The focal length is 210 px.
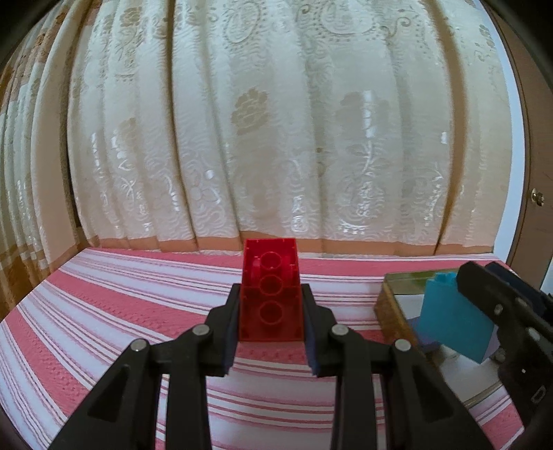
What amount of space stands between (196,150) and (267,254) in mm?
267

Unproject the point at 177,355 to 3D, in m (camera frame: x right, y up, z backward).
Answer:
(-0.033, -0.042, -0.061)

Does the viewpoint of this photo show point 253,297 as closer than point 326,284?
Yes

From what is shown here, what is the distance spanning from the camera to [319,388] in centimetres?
16.0

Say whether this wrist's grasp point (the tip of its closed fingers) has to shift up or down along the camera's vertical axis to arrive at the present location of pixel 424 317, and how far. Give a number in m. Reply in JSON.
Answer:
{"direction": "down", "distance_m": 0.020}

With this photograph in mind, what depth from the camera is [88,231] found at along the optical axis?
43.2cm

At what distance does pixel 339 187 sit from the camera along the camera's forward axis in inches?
13.58

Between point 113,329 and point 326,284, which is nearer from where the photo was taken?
point 113,329

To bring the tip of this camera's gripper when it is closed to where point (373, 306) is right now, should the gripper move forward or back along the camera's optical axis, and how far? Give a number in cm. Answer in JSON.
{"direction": "forward", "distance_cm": 13.1}

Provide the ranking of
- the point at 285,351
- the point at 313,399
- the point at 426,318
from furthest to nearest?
the point at 285,351
the point at 313,399
the point at 426,318

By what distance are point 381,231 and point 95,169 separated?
631 mm

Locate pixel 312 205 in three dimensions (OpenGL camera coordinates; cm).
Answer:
(7.2, 5.3, -35.1)

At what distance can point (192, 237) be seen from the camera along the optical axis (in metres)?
0.40

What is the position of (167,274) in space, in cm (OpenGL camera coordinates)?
(-18.5, -6.8, -34.6)

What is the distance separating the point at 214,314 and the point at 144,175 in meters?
0.37

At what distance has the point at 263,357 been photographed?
200 mm

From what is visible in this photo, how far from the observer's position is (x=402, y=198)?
1.083ft

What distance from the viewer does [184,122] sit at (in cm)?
28.8

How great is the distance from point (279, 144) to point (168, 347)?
0.31 m

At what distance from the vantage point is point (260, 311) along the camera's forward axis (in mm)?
98

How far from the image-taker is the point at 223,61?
28.5cm

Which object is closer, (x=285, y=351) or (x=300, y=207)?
(x=285, y=351)

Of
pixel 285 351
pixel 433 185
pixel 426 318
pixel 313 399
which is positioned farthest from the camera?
pixel 433 185

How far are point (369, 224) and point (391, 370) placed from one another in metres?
0.34

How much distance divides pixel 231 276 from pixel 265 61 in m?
0.36

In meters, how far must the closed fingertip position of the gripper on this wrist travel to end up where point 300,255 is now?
0.27

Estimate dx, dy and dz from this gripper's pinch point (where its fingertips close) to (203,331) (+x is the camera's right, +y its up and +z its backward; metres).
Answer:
(-0.027, -0.004, 0.054)
